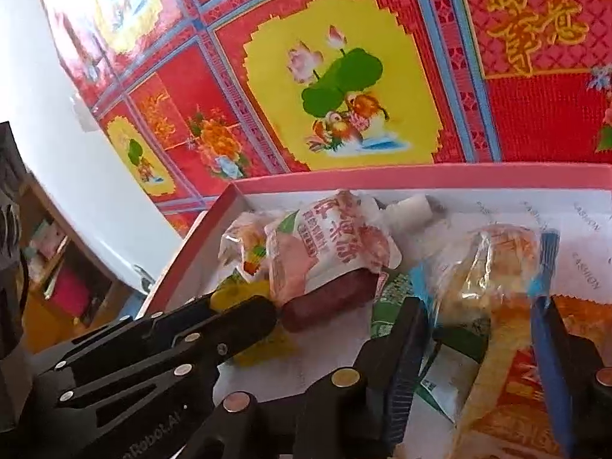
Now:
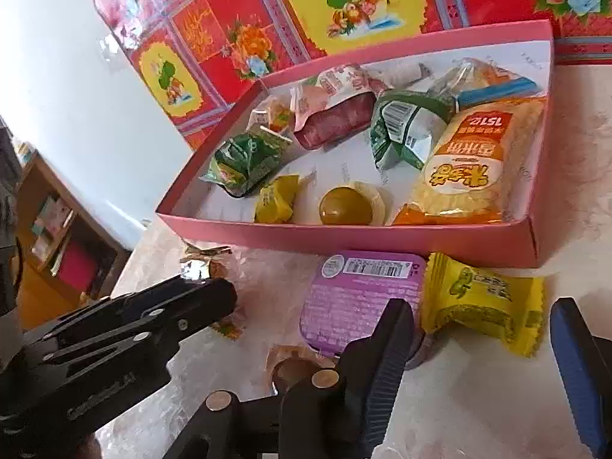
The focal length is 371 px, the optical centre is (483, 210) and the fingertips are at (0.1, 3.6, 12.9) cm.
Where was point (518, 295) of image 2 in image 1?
out of view
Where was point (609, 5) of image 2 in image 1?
out of view
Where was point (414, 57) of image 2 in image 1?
[424, 191]
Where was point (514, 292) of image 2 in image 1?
out of view
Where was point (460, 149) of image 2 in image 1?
[513, 431]
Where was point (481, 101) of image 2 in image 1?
[526, 311]
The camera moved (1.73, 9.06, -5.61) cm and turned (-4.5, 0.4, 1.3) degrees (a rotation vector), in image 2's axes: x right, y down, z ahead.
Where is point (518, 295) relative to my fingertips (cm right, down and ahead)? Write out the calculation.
Match in image 1: out of view, so can't triangulate
Depth by eye ≈ 13.2 cm
Right of the camera = (x - centre x) · depth / focal length = (518 - 483) · 13.2 / 371 = 1.2 cm
Down from the camera = (y - centre y) · depth / focal length = (295 - 210) · 13.2 / 371 = 3.0 cm
Offset = (right, down, depth) - fingertips = (1.2, 3.0, 13.2) - (0.1, 3.6, 12.9) = (1.1, -0.6, 0.3) cm
Between the fingers? yes
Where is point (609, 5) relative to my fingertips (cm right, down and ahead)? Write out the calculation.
Match in image 1: out of view, so can't triangulate
Depth by eye ≈ 20.7 cm
Right of the camera ≈ 8.3 cm
Down from the camera ≈ -13.5 cm
Offset = (right, down, depth) - fingertips = (8.3, -13.5, 20.7) - (0.1, 3.6, 12.9) = (8.2, -17.1, 7.8) cm
Between the fingers? no
